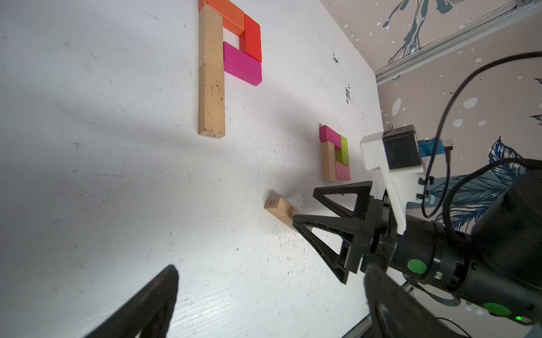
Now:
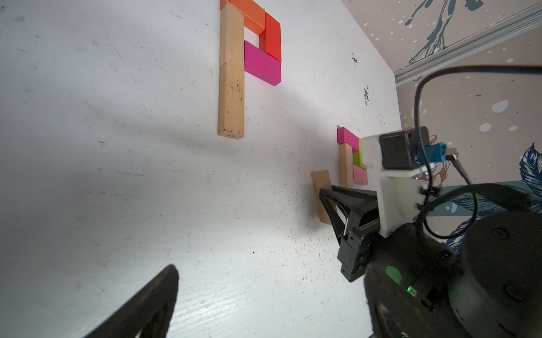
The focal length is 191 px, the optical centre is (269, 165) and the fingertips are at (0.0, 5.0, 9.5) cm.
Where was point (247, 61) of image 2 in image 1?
[226, 62]
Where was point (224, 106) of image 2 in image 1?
[204, 107]
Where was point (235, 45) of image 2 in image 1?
[214, 46]
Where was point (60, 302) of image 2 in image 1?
[37, 306]
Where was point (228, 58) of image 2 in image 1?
[207, 59]
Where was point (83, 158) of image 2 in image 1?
[57, 160]
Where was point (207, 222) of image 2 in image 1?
[189, 220]
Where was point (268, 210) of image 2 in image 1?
[251, 207]
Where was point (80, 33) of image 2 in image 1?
[51, 34]
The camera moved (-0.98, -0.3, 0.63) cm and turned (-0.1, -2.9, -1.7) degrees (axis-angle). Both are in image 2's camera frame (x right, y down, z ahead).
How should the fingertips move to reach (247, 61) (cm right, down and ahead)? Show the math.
In image 1: (226, 62)
Lens distortion: small
Without the rotation = (226, 62) rotated by (0.1, 2.9, 1.7) degrees = (239, 61)
Disparity in x = 239 − 247 = -8 px, too small to triangulate
Estimated depth ≈ 22.9 cm
Right of the camera ≈ -2.7 cm
Down from the camera ≈ -11.7 cm
Offset = (right, down, depth) − fingertips = (-2.7, -11.7, 22.9) − (0.0, 5.0, 9.5) = (-2.7, -16.7, 13.4) cm
Between the fingers? no
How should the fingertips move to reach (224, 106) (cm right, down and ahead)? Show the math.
In image 1: (204, 107)
Lens distortion: small
Without the rotation = (204, 107) rotated by (0.1, 2.9, 1.7) degrees = (216, 106)
Disparity in x = 216 − 224 = -8 px, too small to triangulate
Estimated depth ≈ 19.8 cm
Right of the camera ≈ -4.7 cm
Down from the camera ≈ -5.7 cm
Offset = (right, down, depth) − fingertips = (-4.7, -5.7, 19.8) − (0.0, 5.0, 9.5) = (-4.7, -10.7, 10.3) cm
Between the fingers? no
